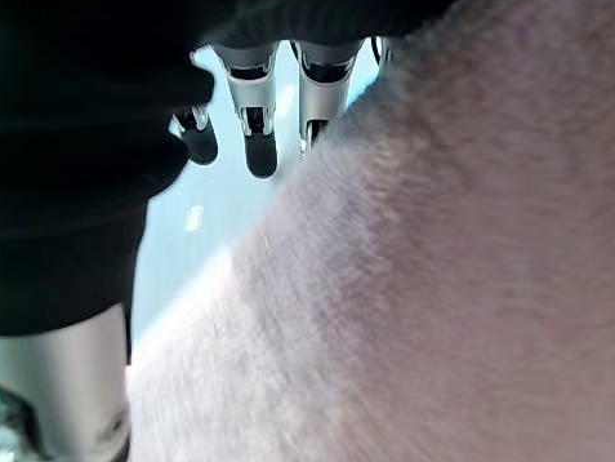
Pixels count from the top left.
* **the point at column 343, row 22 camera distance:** 99 millimetres
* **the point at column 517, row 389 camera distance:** 105 millimetres
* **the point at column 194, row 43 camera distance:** 62 millimetres
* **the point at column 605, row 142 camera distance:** 91 millimetres
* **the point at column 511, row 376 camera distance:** 105 millimetres
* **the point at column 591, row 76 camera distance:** 95 millimetres
